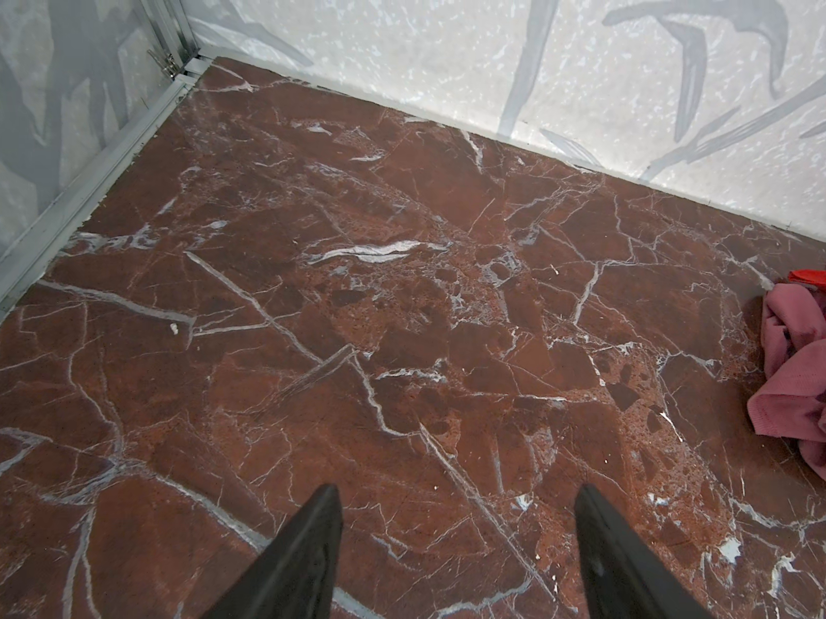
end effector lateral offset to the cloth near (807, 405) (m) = 0.308 right
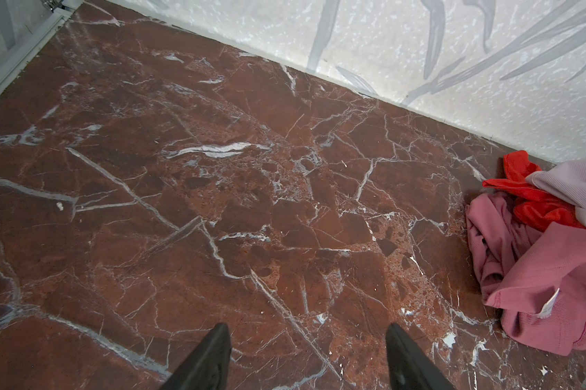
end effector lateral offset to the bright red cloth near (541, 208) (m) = 0.335 right
